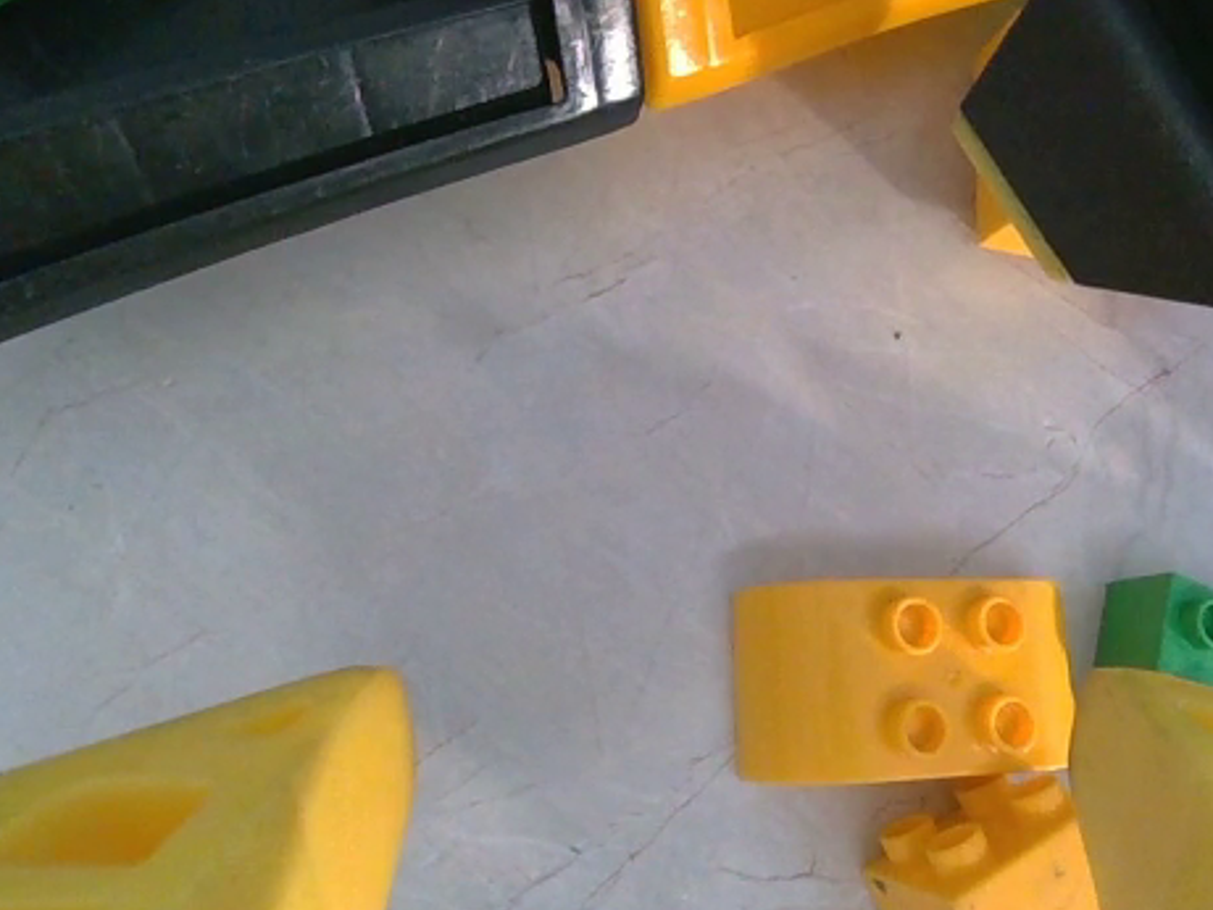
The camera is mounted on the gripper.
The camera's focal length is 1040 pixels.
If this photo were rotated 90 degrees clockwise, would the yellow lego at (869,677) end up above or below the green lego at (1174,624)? above
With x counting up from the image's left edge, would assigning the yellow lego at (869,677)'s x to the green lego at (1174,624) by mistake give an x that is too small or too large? too small
